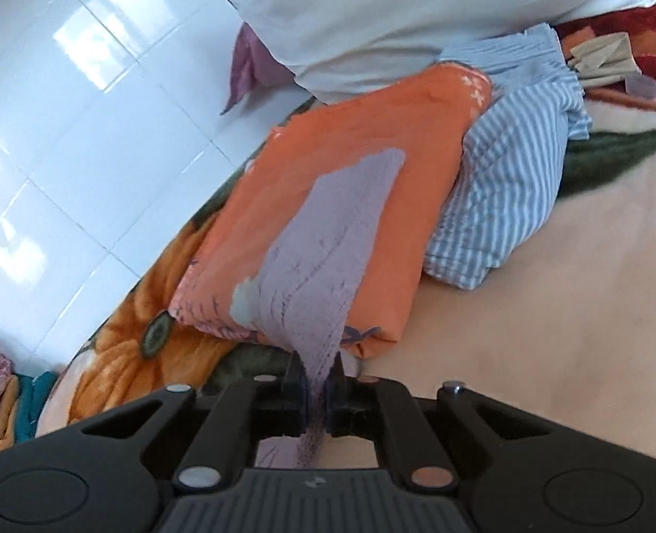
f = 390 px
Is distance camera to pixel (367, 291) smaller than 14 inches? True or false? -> true
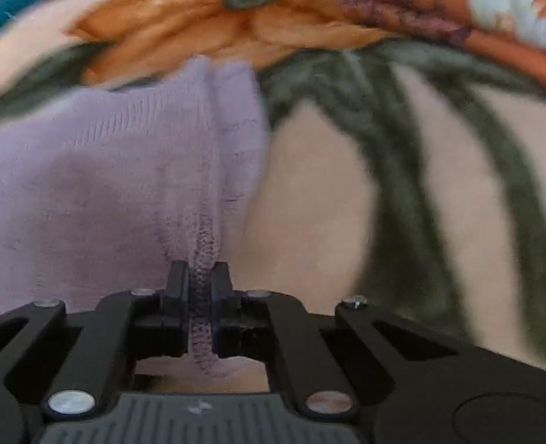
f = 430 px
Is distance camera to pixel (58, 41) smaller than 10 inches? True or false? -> false
